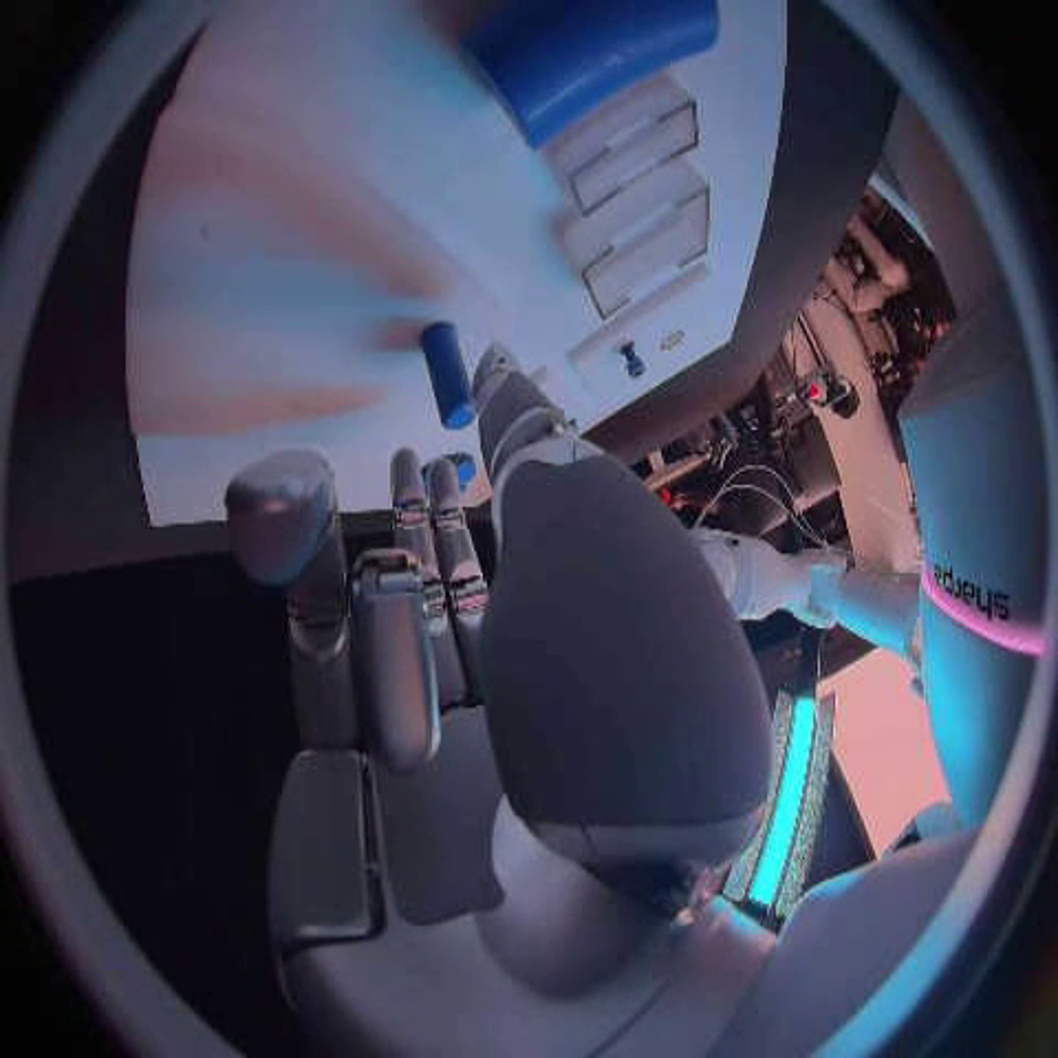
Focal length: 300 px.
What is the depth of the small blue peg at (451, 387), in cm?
12.2
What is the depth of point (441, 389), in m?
0.114
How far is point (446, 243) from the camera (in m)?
0.094
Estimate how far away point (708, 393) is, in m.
0.434
